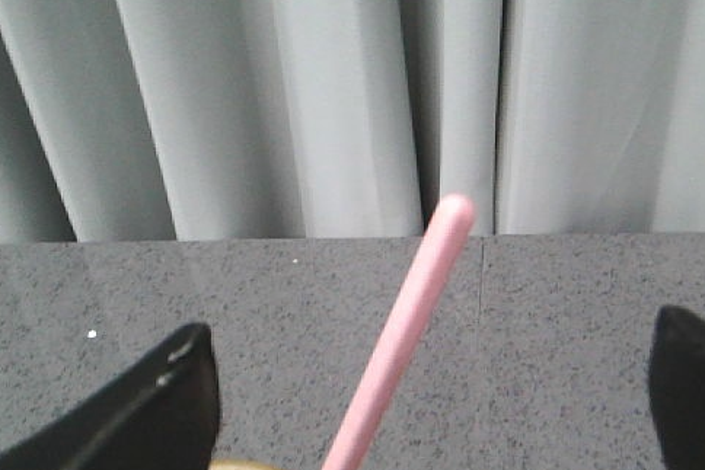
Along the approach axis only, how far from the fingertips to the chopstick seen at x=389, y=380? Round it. Approx. 4 cm.
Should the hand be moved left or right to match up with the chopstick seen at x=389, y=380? Left.
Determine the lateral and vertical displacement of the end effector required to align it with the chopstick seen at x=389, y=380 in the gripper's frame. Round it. 1 cm to the left and 3 cm down.
